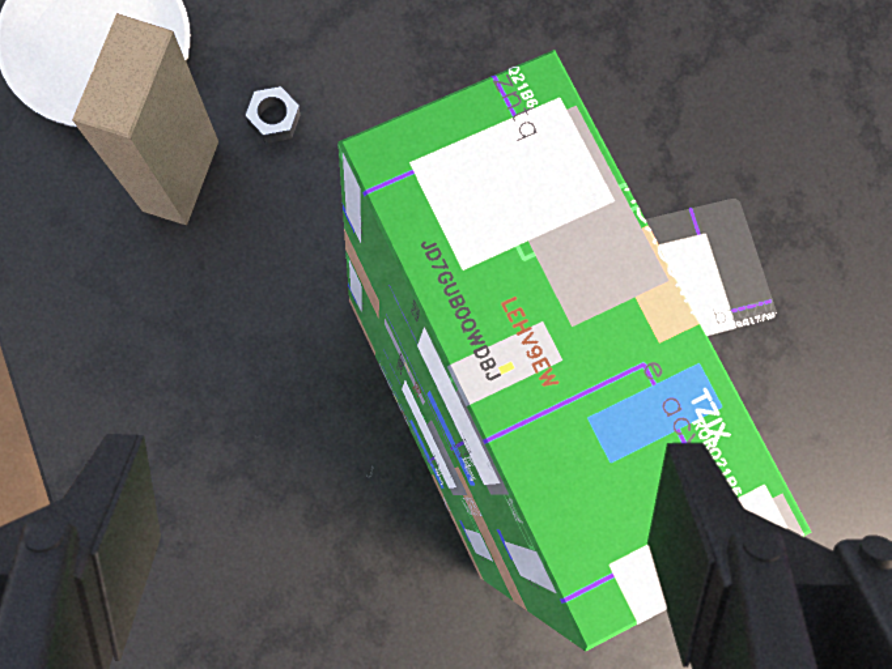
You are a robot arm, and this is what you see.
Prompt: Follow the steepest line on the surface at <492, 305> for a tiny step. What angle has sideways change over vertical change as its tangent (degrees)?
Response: 90 degrees.

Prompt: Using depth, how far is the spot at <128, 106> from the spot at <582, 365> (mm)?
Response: 172 mm.

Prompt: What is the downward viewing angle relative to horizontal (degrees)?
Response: 79 degrees.

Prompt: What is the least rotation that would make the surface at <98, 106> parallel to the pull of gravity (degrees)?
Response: 90 degrees.

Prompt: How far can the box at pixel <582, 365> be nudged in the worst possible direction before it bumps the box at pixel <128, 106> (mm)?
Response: 74 mm.

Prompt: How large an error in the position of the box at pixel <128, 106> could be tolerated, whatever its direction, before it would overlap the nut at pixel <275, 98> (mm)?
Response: 14 mm.

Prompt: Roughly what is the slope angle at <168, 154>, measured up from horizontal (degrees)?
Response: 90 degrees.

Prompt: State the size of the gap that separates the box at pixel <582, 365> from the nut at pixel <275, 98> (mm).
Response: 74 mm.

